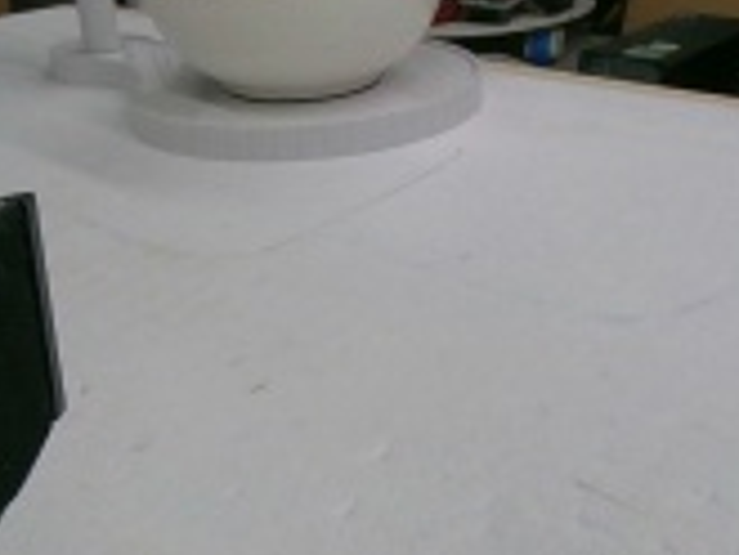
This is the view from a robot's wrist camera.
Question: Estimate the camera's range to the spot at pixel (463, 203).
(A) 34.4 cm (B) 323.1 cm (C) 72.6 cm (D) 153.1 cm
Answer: A

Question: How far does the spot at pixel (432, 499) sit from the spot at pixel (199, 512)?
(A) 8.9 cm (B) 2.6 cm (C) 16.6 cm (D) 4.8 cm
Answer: D

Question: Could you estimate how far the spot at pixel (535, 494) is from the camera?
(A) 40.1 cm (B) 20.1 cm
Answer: B

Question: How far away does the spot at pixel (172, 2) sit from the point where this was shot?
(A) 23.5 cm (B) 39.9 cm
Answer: B

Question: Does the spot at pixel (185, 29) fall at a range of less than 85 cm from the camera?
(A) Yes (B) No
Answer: A

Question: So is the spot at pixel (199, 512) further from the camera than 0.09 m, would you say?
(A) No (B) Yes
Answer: B

